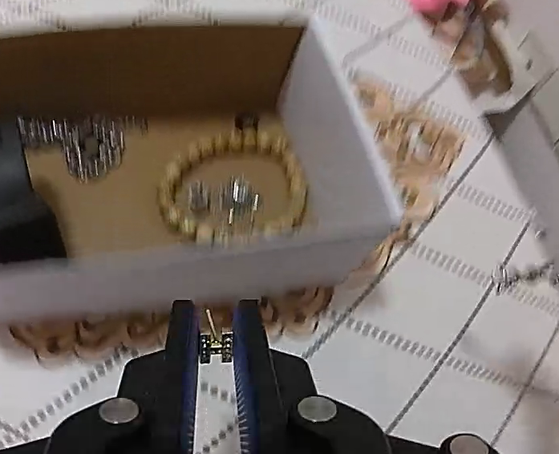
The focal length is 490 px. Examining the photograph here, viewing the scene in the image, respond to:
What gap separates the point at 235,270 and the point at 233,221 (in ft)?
0.204

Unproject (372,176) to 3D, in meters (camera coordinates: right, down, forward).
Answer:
(0.040, -0.021, 0.205)

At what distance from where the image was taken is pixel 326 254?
0.201 meters

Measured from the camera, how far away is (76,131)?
0.246 meters

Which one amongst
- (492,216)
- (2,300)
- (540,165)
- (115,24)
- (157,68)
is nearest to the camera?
(2,300)

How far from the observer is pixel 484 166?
323 mm

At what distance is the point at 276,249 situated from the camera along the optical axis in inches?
7.02

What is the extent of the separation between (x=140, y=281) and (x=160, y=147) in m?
0.106

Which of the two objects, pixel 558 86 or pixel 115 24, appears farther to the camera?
pixel 558 86

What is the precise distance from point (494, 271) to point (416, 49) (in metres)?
0.186

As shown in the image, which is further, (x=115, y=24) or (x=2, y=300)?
(x=115, y=24)

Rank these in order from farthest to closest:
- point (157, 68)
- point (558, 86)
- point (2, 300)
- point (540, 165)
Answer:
1. point (540, 165)
2. point (558, 86)
3. point (157, 68)
4. point (2, 300)

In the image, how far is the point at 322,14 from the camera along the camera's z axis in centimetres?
35.2

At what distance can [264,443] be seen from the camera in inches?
3.08

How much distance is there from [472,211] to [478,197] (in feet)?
0.044

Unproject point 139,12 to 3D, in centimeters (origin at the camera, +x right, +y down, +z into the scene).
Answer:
(-9.3, -14.7, 30.5)

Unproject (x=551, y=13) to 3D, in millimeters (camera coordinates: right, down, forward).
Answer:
(451, -325, 651)

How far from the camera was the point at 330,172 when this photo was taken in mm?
240

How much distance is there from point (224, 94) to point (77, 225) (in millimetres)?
109

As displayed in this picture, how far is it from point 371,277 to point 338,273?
3.4 cm

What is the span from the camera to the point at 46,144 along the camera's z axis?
9.37 inches

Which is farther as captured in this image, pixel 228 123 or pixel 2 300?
pixel 228 123

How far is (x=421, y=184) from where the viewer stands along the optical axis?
11.76 inches
